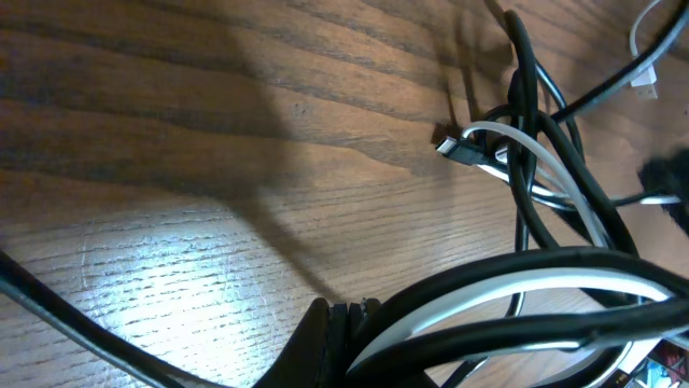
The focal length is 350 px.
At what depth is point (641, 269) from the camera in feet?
0.243

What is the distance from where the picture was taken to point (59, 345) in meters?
0.092

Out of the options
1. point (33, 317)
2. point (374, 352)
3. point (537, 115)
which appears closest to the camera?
point (374, 352)

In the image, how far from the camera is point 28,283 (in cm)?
8.4

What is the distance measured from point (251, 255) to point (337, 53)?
0.073 metres

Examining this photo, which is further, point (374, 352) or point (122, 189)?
point (122, 189)

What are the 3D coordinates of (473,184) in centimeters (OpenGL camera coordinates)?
(6.5, 0.5, -18.0)

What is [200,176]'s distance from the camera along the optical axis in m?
0.101

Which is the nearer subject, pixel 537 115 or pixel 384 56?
pixel 384 56

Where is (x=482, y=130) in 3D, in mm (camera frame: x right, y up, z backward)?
(62, 29, -160)

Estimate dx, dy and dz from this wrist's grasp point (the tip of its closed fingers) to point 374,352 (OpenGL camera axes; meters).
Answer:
(0.006, 0.003, 0.028)

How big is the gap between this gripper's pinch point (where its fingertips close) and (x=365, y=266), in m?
0.057

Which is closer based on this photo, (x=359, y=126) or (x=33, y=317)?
(x=33, y=317)

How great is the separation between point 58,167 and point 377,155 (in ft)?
0.320

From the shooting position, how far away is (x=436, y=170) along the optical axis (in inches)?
6.30

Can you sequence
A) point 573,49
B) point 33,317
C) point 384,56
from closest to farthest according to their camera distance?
point 33,317 → point 384,56 → point 573,49

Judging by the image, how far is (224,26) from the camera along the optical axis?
0.092m

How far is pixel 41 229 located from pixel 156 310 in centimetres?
3.8

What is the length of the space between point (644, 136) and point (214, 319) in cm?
38.1

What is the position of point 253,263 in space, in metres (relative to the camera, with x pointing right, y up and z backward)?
(-0.032, -0.024, -0.119)

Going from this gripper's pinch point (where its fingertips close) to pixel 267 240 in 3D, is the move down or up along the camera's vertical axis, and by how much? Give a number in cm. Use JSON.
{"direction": "up", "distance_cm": 1.8}

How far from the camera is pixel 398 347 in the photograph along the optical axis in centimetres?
6.5

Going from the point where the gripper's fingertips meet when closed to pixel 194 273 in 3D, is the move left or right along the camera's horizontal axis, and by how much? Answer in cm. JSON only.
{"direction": "left", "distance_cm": 4.6}

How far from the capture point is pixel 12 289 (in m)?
0.082

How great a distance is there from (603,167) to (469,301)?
0.277m

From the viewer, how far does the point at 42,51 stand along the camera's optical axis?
0.242 ft

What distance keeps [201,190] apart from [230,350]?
6.2cm
